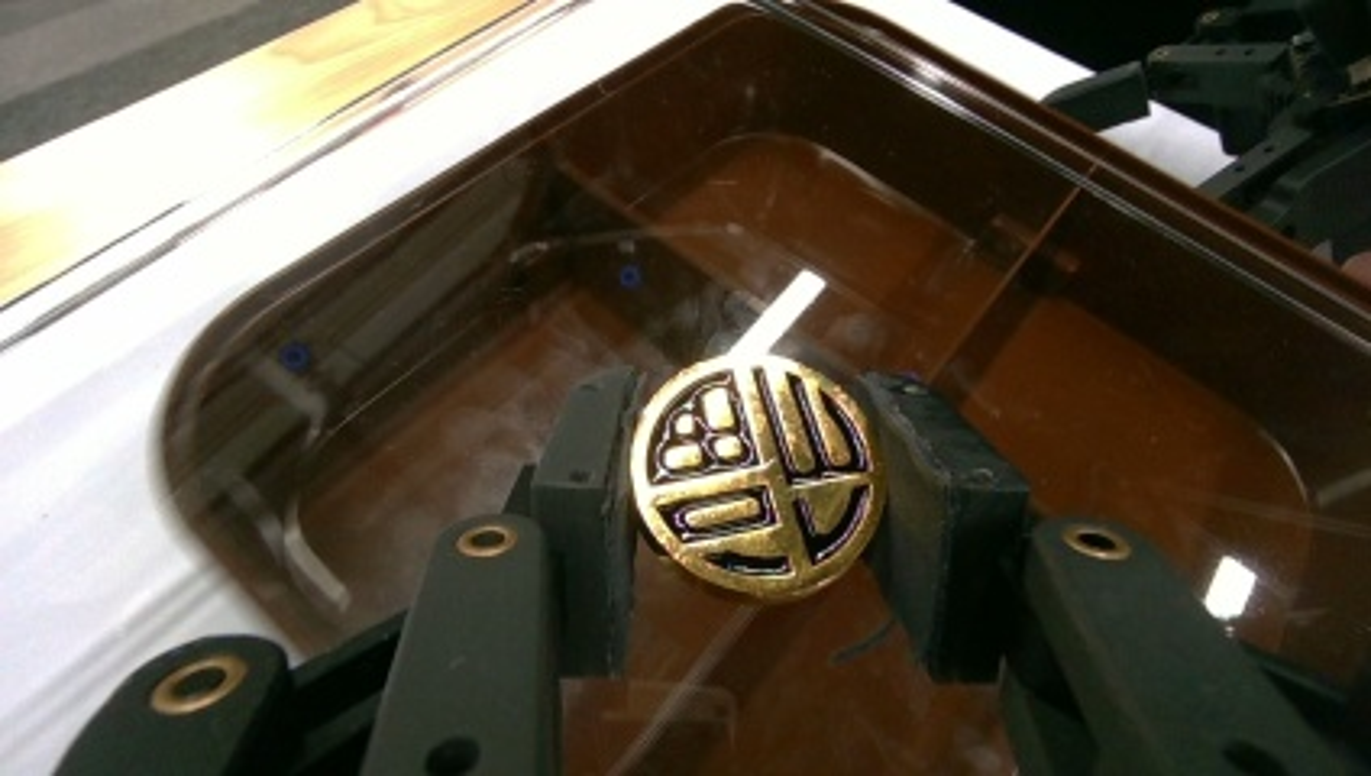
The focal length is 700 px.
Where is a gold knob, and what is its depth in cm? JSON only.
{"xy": [755, 480], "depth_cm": 8.5}
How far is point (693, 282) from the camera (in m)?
0.20
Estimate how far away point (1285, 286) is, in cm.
20.8
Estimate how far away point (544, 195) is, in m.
0.21
